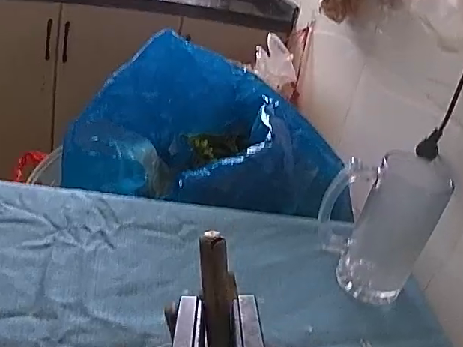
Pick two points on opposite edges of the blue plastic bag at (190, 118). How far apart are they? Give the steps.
Real size: about 38.7 cm
Opposite edges: (89, 105), (320, 135)
Size in the image = sqrt((320 - 89)^2 + (135 - 105)^2) = 233 px
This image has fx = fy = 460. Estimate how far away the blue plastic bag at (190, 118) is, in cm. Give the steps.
Depth = focal length * real size / size in the image = 460 * 38.7 / 233 = 76.4 cm
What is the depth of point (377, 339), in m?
0.43
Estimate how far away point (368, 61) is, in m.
0.89
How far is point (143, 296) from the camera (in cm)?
41.4
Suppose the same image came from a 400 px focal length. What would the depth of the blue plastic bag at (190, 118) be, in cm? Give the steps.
Depth = focal length * real size / size in the image = 400 * 38.7 / 233 = 66.4 cm
